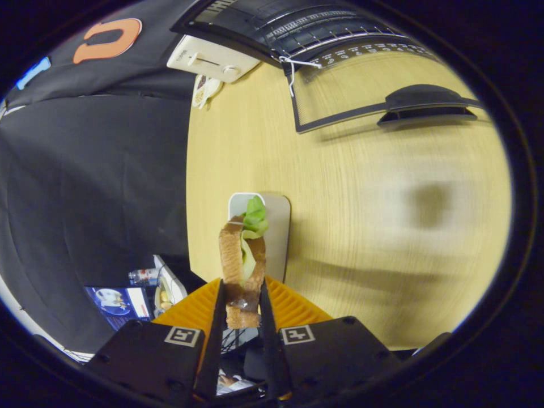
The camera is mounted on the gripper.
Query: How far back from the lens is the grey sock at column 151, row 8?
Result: no grey sock in this image
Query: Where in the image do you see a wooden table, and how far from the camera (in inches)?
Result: column 357, row 226, 6.7 in
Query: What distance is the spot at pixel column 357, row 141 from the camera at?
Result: 6.6 in
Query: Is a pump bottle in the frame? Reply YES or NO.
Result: NO
